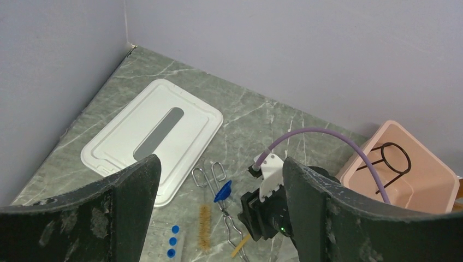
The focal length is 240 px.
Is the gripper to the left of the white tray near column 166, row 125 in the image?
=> no
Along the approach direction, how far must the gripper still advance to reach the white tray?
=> 29.1 centimetres
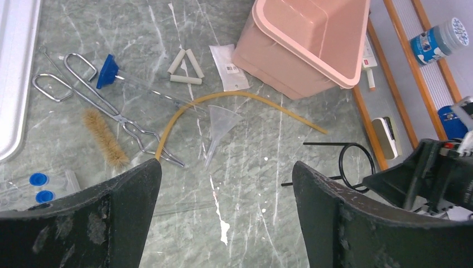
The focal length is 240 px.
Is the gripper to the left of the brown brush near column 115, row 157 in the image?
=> no
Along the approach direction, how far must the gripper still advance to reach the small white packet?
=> 30.4 centimetres
